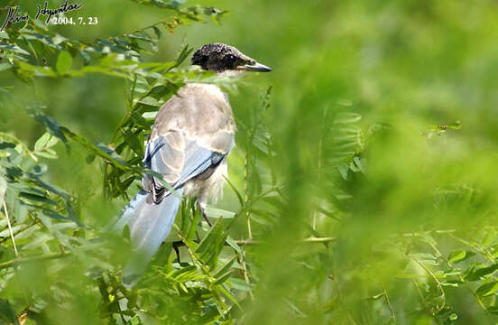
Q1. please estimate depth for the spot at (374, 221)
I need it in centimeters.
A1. 41.4 cm

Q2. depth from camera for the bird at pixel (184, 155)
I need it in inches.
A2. 35.4 in

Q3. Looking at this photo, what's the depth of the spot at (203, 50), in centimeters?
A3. 107.2 cm

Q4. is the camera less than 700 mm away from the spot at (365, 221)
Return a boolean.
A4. true

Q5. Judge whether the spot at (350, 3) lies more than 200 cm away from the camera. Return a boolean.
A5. false

